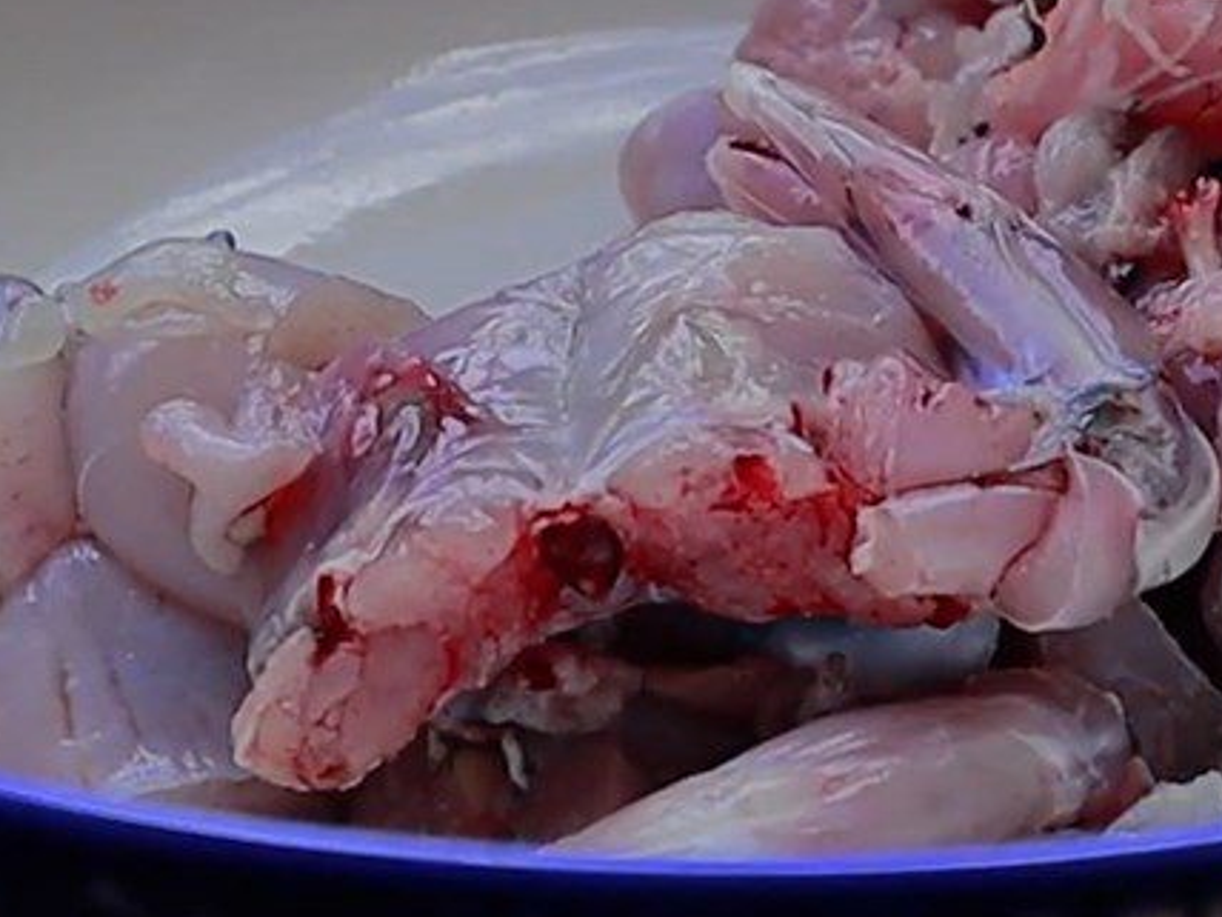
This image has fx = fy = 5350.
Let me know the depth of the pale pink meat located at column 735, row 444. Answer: 37.3 cm
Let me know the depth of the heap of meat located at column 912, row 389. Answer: 38.0 cm
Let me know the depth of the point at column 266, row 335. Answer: 41.5 cm
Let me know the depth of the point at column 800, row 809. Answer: 35.8 cm
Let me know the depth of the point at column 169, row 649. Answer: 40.2 cm
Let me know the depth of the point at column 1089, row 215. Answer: 41.5 cm
